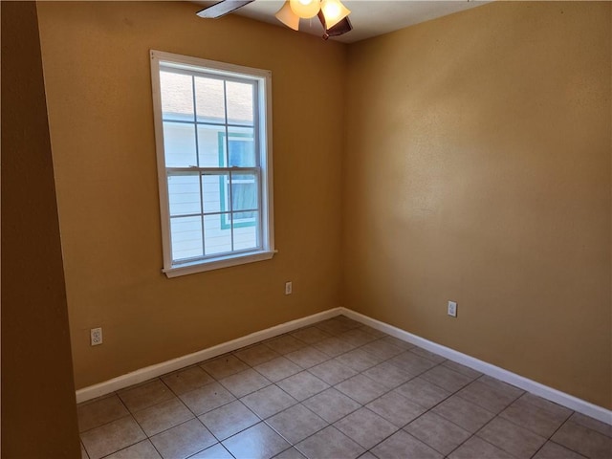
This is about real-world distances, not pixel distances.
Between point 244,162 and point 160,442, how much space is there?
6.31 feet

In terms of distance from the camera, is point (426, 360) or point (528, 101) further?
point (426, 360)

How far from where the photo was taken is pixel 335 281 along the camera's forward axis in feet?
12.3

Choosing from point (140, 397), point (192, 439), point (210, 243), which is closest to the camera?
point (192, 439)

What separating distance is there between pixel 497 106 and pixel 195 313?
2.49m

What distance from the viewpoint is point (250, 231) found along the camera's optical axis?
3.14m

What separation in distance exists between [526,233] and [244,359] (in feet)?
7.01

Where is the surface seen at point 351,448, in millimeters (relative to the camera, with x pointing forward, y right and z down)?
(2018, 234, 1131)

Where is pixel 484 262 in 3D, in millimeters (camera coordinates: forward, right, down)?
(2705, 1233, 228)

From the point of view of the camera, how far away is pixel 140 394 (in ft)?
8.14

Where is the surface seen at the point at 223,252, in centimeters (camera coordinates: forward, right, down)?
(299, -63, 18)

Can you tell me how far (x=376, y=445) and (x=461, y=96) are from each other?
2.26 m

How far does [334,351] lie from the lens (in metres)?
3.08

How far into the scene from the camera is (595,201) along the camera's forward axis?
2174 millimetres

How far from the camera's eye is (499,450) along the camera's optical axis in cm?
201

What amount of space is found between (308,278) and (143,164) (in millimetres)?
1701

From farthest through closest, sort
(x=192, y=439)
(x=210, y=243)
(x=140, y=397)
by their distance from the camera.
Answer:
(x=210, y=243) → (x=140, y=397) → (x=192, y=439)

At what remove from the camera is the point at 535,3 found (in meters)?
2.28

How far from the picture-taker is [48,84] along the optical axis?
6.93 feet

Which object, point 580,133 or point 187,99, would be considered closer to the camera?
point 580,133

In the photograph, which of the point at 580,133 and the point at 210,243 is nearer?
the point at 580,133

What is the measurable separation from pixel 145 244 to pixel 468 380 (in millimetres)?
2347

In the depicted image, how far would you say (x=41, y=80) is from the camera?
0.61m
